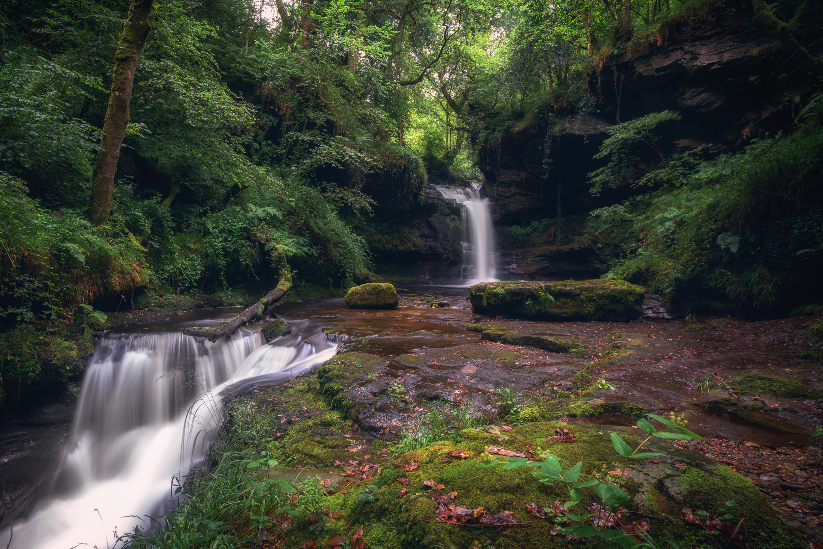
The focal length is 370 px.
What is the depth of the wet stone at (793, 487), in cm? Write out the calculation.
Opposite edges: (779, 485), (811, 488)
Physical size ≈ 20.7 cm
Size in the image = √((811 − 779)² + (488 − 485)²) = 32 px
Distance from the camera = focal length × physical size ÷ size in the image = 370 × 20.7 ÷ 32 = 239.3 cm
